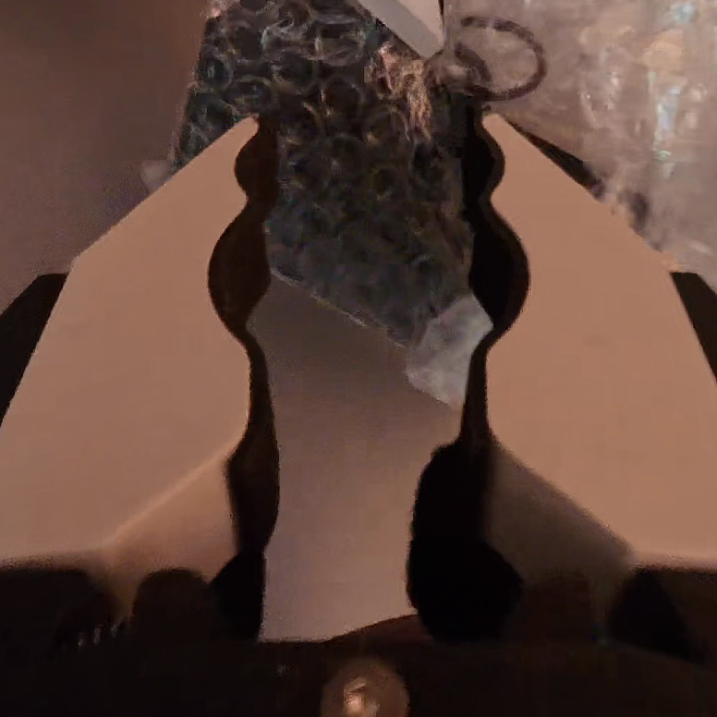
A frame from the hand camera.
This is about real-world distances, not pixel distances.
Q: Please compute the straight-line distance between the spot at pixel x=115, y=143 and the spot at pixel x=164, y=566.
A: 195 millimeters
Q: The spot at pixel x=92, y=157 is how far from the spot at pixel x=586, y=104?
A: 165 millimeters
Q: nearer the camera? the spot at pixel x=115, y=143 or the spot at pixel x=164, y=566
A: The spot at pixel x=164, y=566
